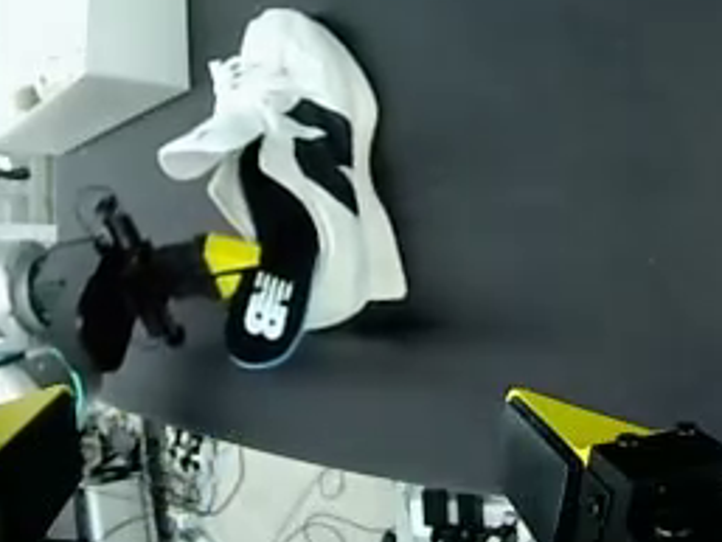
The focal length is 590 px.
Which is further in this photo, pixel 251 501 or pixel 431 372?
pixel 251 501

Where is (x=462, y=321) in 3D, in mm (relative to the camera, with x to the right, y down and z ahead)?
(77, 39, 451)

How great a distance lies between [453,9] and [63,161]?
0.717m

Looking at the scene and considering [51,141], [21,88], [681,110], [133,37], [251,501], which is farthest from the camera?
[251,501]

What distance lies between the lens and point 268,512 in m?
1.728

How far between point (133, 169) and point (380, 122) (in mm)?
401

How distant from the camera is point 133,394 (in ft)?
2.474

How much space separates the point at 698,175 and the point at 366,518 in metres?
1.373

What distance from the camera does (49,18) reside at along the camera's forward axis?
623 millimetres

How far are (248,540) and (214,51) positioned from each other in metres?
1.644

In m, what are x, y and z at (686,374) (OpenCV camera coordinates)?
(0.216, 0.074, 0.348)

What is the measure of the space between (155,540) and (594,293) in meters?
2.113

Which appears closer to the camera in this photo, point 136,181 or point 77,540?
point 136,181

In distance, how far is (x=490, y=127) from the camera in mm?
428

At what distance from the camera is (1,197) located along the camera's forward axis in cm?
240.4

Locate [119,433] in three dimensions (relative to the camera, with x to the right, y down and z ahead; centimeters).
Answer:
(-88.3, 63.5, 204.9)

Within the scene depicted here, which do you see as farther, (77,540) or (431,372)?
(77,540)

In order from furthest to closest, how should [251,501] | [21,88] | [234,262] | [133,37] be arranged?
[251,501] > [21,88] > [133,37] > [234,262]

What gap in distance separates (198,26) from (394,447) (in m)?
0.512

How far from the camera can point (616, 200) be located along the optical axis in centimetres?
37.4

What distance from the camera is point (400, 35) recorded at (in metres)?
0.470

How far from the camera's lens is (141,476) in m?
1.976

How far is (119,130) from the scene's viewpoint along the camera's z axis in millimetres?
756
